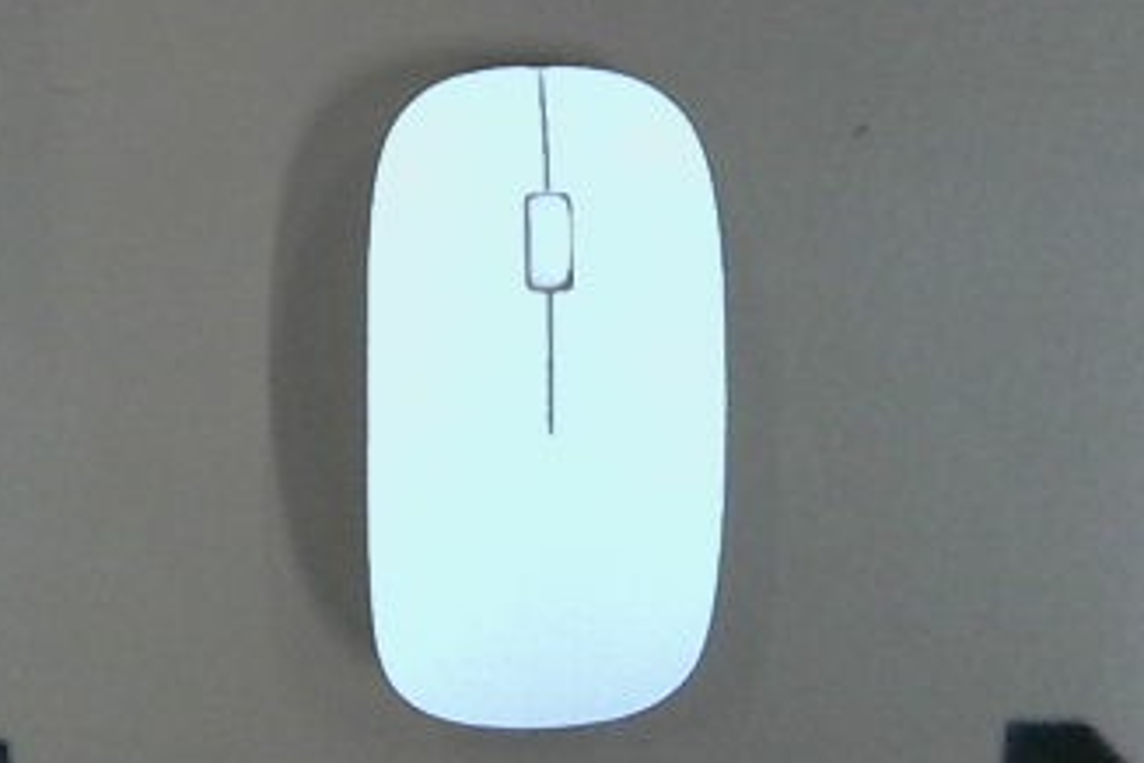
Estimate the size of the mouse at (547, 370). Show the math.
Real size ≈ 10.5 cm
Edge pixels: (547, 68), (547, 726)
Size in the image = 726 - 68 = 658 px
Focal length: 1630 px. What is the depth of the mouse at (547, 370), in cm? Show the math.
Depth = focal length * real size / size in the image = 1630 * 10.5 / 658 = 26.0 cm
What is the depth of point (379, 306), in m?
0.246
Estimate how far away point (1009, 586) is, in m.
0.283
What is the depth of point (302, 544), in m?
0.276
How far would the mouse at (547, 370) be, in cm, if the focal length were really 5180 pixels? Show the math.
Depth = focal length * real size / size in the image = 5180 * 10.5 / 658 = 82.7 cm
